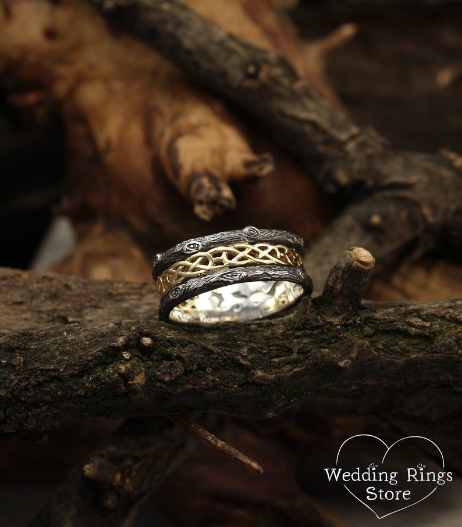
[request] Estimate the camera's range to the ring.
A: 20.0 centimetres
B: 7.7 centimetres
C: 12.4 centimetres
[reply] C
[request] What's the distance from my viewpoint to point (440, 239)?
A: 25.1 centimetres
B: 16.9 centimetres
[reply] B
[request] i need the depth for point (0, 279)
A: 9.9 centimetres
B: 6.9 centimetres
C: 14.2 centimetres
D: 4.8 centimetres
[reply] C
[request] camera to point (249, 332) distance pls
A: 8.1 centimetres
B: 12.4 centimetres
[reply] B
